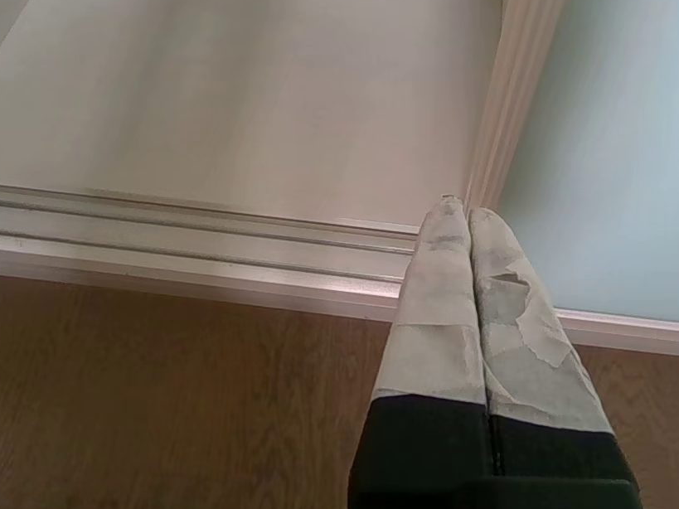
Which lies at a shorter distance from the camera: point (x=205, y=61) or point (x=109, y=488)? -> point (x=109, y=488)
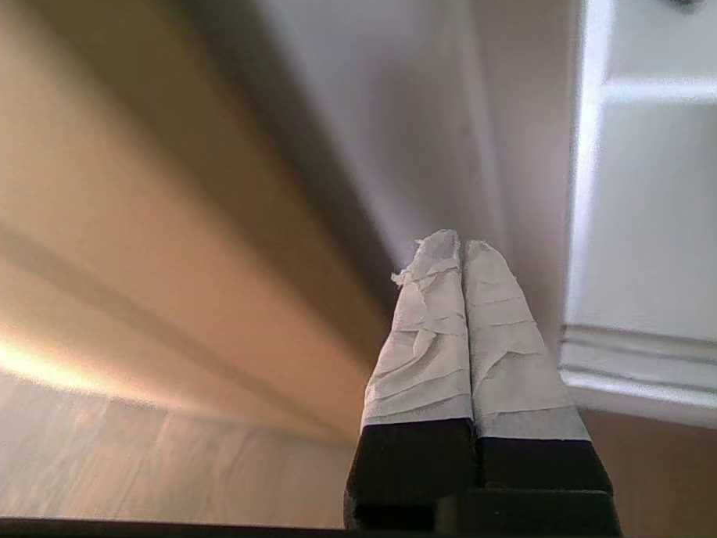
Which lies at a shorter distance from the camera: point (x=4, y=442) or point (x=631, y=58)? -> point (x=631, y=58)
